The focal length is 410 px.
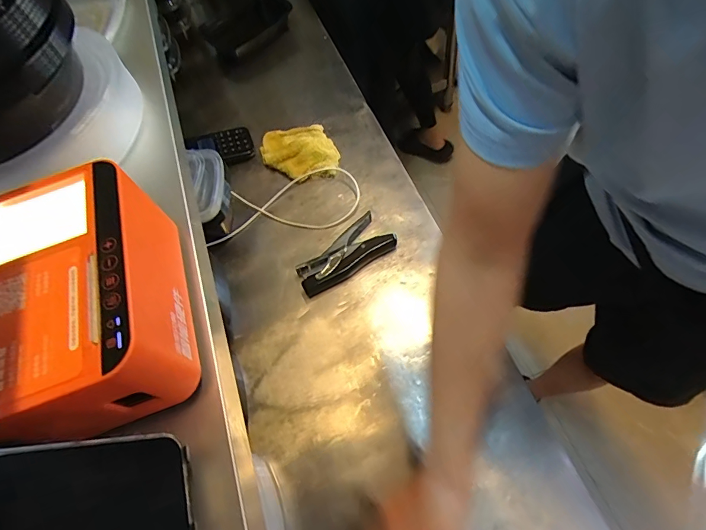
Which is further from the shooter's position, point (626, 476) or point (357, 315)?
point (626, 476)

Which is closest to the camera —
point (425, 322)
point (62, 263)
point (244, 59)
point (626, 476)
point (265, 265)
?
point (62, 263)

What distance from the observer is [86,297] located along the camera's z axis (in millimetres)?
250

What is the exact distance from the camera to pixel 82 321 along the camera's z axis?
0.801 feet

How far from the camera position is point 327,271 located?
629 mm

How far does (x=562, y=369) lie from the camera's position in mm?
965

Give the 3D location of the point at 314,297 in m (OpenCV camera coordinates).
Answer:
(-0.060, 0.051, 0.635)

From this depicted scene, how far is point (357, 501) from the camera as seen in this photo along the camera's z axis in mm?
489

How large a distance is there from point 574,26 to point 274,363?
52.3cm

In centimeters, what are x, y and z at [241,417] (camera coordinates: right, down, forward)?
(-15.2, 20.7, 56.0)

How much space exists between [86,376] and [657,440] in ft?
4.340

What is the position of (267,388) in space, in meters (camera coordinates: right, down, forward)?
(-0.120, 0.174, 0.580)

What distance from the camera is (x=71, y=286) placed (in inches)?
10.05

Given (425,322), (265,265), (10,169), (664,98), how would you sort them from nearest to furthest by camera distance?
(664,98) < (10,169) < (425,322) < (265,265)

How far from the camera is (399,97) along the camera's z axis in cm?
129.4

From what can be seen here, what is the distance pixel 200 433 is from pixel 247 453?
0.268 m

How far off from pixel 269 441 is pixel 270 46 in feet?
2.330

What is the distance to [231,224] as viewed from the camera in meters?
0.692

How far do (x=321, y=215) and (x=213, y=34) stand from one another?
1.256 ft

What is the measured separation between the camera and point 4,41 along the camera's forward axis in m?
0.344

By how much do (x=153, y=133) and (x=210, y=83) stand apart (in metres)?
0.372

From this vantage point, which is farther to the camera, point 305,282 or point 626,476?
point 626,476

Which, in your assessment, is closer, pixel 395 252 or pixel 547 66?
pixel 547 66
